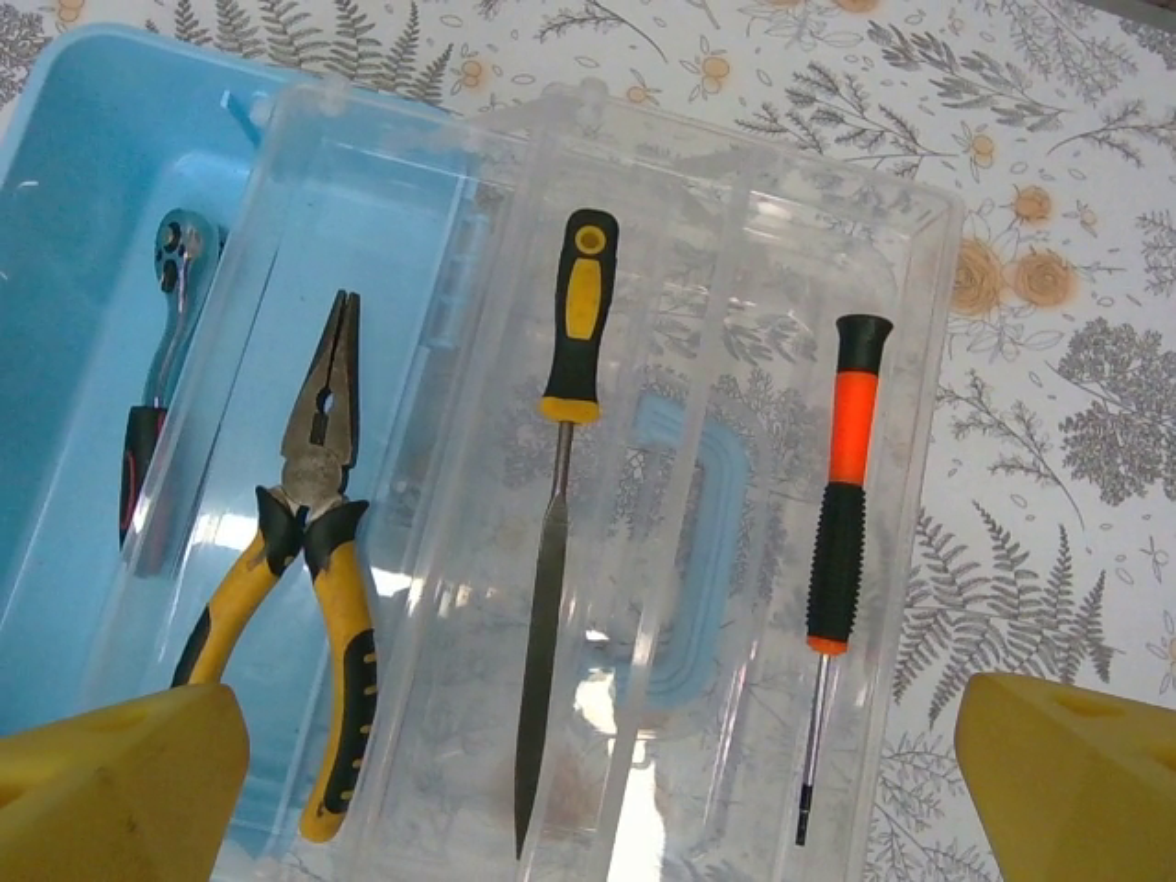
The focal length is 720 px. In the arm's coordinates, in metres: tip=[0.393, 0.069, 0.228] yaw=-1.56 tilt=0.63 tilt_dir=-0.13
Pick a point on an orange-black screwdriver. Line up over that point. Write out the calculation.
Orange-black screwdriver: pixel (838, 535)
Going straight down, the gripper lands at: (561, 645)
Gap right in the image: about 0.075 m
Gap up in the image: about 0.027 m
Image right, in the arm's axes = (cos(yaw), sin(yaw)) = (cos(-1.56), sin(-1.56)) = (0.011, -1.000)
Image up, in the arm's axes = (-sin(yaw), cos(yaw)) = (1.000, 0.011)
Move = gap right * image right + gap up * image up = 0.075 * (0.011, -1.000) + 0.027 * (1.000, 0.011) = (0.028, -0.075) m
New position = tip + move = (0.393, 0.069) + (0.028, -0.075) = (0.421, -0.006) m
Length of the move = sqrt(0.028^2 + (-0.075)^2) = 0.080 m
Already lined up (within 0.02 m)? 0.080 >= 0.02, so no
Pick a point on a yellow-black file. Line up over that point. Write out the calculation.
Yellow-black file: pixel (561, 554)
Going straight down, the gripper lands at: (561, 645)
Gap right in the image: about 0.000 m
Gap up in the image: about 0.024 m
Image right, in the arm's axes = (cos(yaw), sin(yaw)) = (cos(-1.56), sin(-1.56)) = (0.011, -1.000)
Image up, in the arm's axes = (-sin(yaw), cos(yaw)) = (1.000, 0.011)
Move = gap right * image right + gap up * image up = 0.000 * (0.011, -1.000) + 0.024 * (1.000, 0.011) = (0.024, 0.000) m
New position = tip + move = (0.393, 0.069) + (0.024, 0.000) = (0.417, 0.069) m
Length of the move = sqrt(0.024^2 + 0.000^2) = 0.024 m
Already lined up (within 0.02 m)? 0.024 >= 0.02, so no
